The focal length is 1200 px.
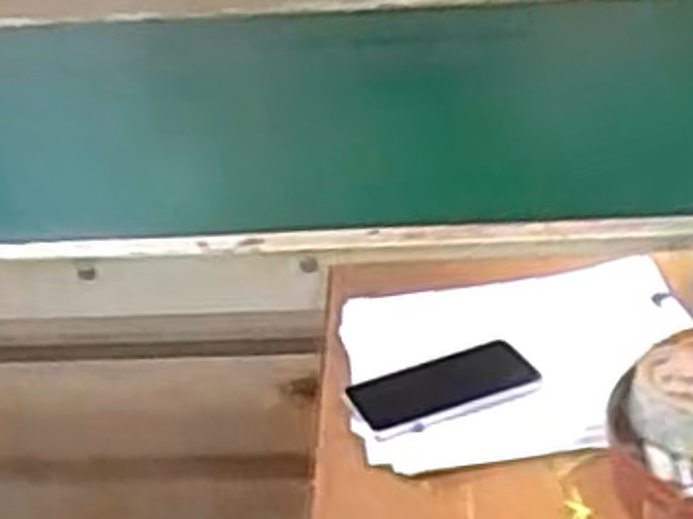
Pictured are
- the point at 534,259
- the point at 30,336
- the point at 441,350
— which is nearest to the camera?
the point at 441,350

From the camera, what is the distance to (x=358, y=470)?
979 mm

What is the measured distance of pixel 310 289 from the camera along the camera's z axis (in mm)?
1303

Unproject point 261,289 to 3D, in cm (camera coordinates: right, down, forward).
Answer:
(-9.3, 3.2, 131.2)

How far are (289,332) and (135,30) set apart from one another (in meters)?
0.605

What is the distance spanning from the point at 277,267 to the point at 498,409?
36.5 centimetres

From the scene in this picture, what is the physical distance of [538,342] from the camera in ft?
3.570

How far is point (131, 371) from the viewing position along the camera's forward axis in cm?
242.5

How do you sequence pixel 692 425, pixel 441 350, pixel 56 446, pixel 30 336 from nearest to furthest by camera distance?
1. pixel 692 425
2. pixel 441 350
3. pixel 30 336
4. pixel 56 446

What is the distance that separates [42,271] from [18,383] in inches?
48.00

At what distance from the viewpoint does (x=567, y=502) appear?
3.081 ft

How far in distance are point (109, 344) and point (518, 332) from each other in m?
1.269

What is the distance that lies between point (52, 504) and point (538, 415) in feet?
4.744

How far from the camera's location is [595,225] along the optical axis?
52.05 inches

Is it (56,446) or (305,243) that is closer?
(305,243)

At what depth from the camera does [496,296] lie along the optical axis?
1.156 meters

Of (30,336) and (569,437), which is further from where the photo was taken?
(30,336)

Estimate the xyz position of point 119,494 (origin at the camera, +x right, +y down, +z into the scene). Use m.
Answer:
(-0.427, 0.441, 2.239)

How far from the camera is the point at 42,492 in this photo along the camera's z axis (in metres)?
2.250

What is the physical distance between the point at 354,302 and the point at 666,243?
34.5cm

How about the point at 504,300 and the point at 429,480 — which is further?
the point at 504,300

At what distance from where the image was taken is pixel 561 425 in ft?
3.299

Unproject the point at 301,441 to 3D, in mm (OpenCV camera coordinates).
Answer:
(-91, 364, 2396)
